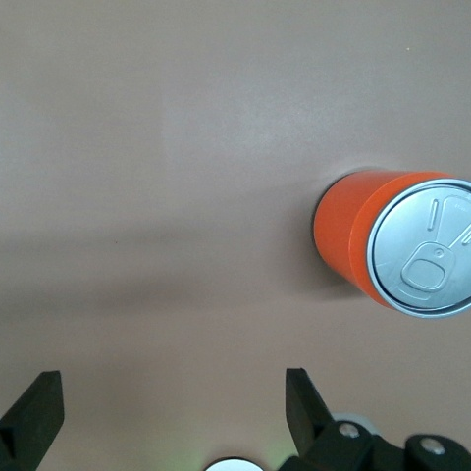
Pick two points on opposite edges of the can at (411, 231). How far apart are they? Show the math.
Real size: about 16.9 cm
Opposite edges: (410, 314), (413, 171)
Size in the image = sqrt((413 - 410)^2 + (314 - 171)^2) = 143 px
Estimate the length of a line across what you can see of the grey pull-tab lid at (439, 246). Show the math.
Real size: about 16.1 cm
Opposite edges: (439, 180), (439, 316)
Size in the image = 316 - 180 = 136 px
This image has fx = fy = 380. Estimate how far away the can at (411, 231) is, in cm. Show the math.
Depth = focal length * real size / size in the image = 380 * 16.9 / 143 = 44.9 cm
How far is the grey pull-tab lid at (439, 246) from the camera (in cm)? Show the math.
Depth = focal length * real size / size in the image = 380 * 16.1 / 136 = 45.0 cm
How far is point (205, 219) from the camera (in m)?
0.641
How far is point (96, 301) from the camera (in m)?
0.675
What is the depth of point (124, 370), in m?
0.697
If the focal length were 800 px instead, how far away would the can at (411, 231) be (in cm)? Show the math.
Depth = focal length * real size / size in the image = 800 * 16.9 / 143 = 94.5 cm
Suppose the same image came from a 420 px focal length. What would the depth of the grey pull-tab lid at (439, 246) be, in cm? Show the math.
Depth = focal length * real size / size in the image = 420 * 16.1 / 136 = 49.7 cm
